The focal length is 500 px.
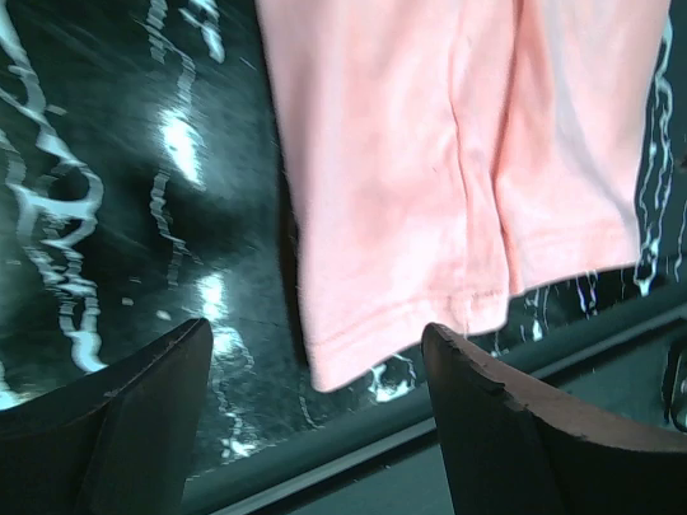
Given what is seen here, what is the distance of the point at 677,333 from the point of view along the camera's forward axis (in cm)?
39.0

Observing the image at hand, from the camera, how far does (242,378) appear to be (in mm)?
219

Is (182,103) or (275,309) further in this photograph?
(275,309)

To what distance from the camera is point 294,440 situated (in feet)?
0.805

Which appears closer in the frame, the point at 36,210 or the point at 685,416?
the point at 36,210

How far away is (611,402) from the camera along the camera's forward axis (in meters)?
0.366

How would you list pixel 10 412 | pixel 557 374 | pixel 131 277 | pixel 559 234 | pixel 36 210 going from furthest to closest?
pixel 557 374 → pixel 559 234 → pixel 131 277 → pixel 36 210 → pixel 10 412

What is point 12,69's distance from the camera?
15.4 centimetres

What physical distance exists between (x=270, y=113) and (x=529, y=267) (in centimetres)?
16.4

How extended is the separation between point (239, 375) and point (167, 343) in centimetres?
10.6

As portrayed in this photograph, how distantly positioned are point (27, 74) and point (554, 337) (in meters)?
0.312

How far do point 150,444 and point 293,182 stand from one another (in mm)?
129

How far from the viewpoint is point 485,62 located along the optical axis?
0.226 m

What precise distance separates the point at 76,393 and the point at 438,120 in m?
0.188

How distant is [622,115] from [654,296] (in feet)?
0.509

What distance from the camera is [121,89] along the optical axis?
0.170 meters

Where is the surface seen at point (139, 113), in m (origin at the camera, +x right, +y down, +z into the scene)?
(-0.073, -0.051, 0.175)

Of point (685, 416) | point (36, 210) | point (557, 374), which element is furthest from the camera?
point (685, 416)

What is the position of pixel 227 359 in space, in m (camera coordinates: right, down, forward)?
(-0.051, 0.045, 0.214)

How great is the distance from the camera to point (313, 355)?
215mm

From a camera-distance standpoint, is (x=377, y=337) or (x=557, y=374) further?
(x=557, y=374)

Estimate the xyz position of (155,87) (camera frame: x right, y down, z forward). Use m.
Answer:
(-0.067, -0.061, 0.175)

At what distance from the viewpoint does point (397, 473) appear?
0.279m
